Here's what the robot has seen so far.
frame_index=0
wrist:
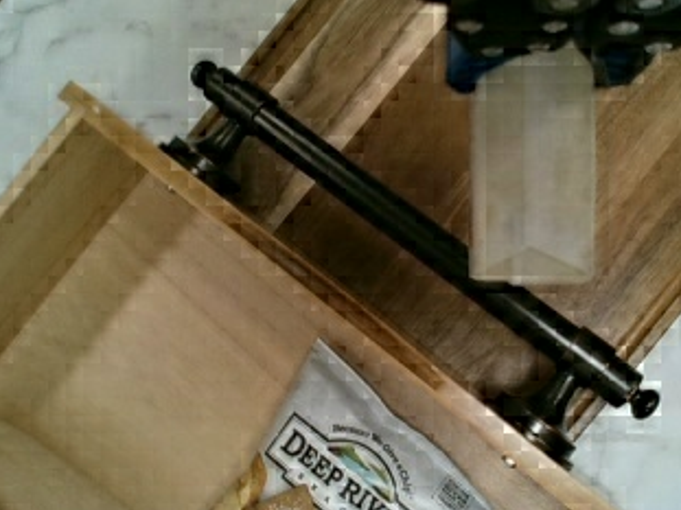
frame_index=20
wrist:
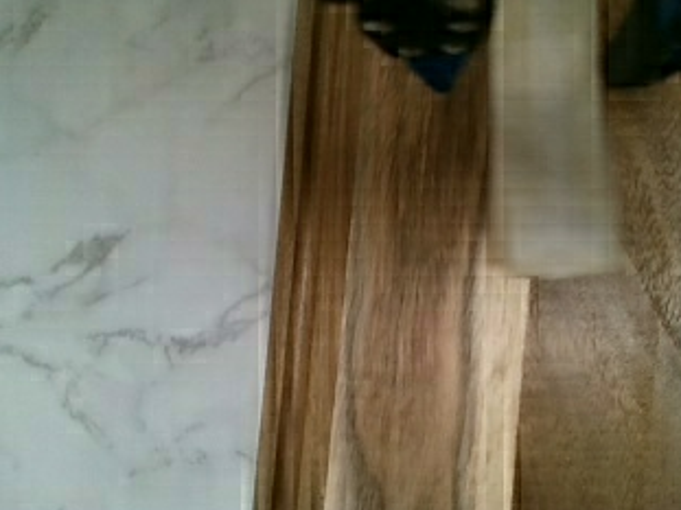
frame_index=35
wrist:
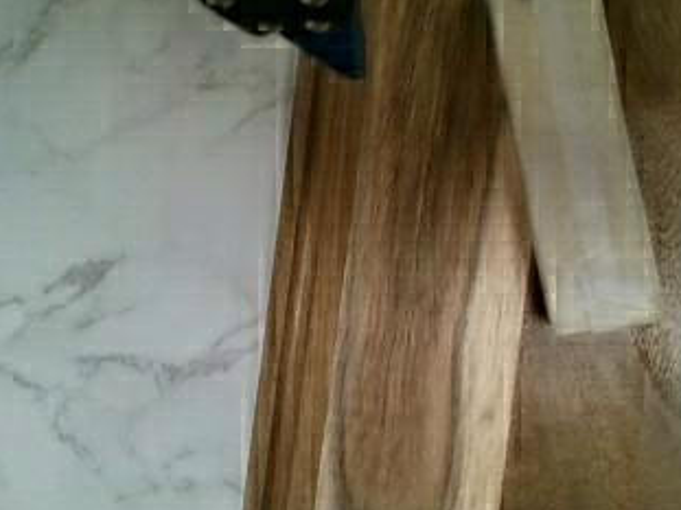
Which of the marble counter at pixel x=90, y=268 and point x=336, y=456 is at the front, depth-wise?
Point x=336, y=456.
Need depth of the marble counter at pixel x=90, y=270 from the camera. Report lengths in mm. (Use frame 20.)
291 millimetres.
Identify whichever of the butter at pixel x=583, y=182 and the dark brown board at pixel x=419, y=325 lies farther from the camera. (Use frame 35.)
The dark brown board.
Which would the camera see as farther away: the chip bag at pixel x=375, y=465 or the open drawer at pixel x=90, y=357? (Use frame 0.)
The open drawer.
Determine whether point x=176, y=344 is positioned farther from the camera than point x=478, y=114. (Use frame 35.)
Yes.
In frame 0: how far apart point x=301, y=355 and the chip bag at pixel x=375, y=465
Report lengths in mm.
84 millimetres.
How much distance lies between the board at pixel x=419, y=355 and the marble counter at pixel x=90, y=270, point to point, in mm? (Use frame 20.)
146 millimetres.
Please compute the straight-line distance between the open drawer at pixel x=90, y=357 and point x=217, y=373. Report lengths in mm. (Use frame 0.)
84 millimetres.
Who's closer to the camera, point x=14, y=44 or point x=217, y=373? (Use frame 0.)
Point x=217, y=373.
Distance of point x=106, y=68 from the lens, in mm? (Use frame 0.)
507 millimetres.
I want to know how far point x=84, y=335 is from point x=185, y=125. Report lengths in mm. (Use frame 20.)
97 millimetres.
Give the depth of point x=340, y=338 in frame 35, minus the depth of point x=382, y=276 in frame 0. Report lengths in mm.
-183 millimetres.
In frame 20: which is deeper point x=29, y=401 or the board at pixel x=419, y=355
Point x=29, y=401.
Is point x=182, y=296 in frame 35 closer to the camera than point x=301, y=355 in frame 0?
Yes.
